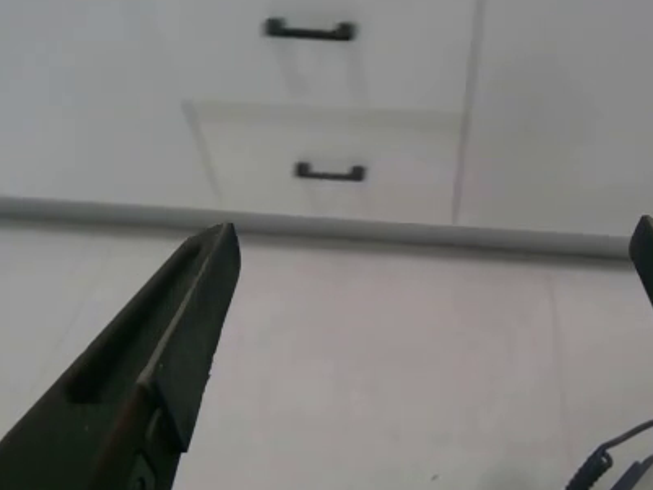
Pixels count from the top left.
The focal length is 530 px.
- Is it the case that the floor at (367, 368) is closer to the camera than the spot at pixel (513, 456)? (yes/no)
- no
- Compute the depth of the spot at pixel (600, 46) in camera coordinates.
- 0.568 m
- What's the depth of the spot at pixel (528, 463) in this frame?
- 0.666 m
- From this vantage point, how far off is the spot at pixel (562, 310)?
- 0.815 m
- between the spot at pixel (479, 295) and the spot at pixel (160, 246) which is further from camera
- the spot at pixel (160, 246)
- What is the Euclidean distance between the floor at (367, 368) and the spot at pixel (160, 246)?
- 0.437 m
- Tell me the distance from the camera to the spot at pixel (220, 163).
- 0.802 m
